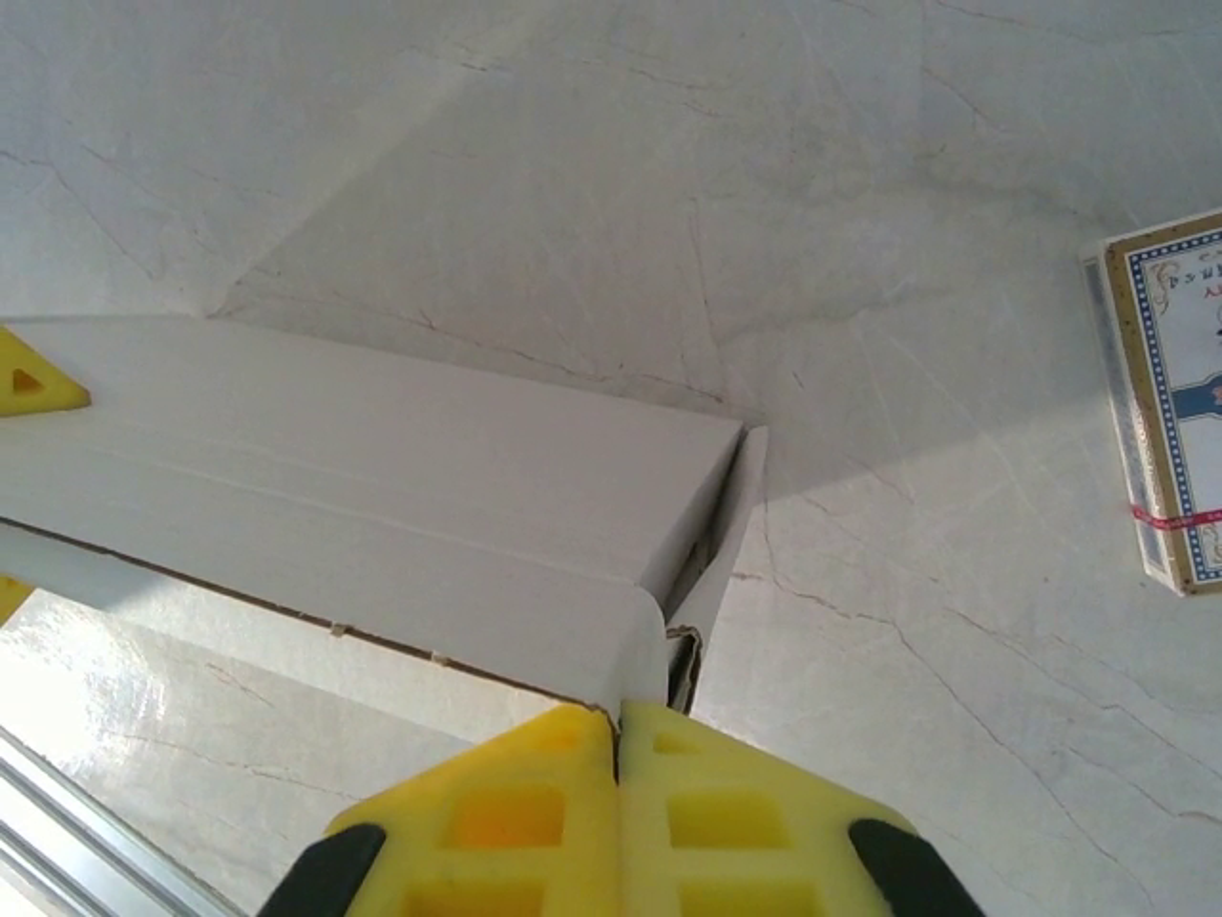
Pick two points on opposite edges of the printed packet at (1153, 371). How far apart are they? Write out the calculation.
Physical size ~ 8.8 cm
Edge pixels: (1153, 228), (1153, 577)
Size in pixels = 577 - 228 = 349 px
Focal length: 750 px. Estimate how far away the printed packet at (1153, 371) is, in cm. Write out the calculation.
Distance from the camera = focal length * physical size / size in pixels = 750 * 8.8 / 349 = 18.9 cm
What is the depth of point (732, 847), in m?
0.07
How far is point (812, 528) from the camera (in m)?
0.22
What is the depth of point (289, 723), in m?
0.28
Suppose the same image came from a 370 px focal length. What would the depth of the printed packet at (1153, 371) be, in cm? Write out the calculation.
Distance from the camera = focal length * physical size / size in pixels = 370 * 8.8 / 349 = 9.3 cm
